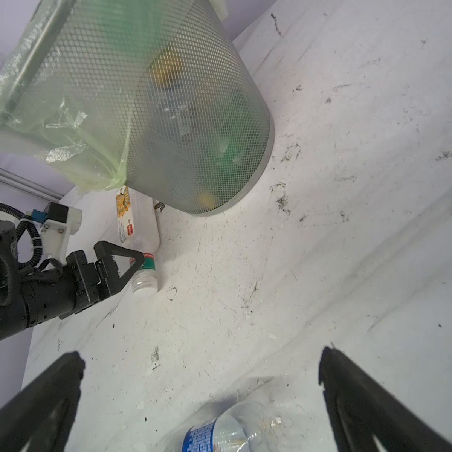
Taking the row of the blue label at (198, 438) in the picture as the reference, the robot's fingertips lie above it.
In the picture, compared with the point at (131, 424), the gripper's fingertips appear higher.
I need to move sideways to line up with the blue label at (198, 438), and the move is 0.1 centimeters to the left.
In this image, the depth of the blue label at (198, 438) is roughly 24.7 centimeters.
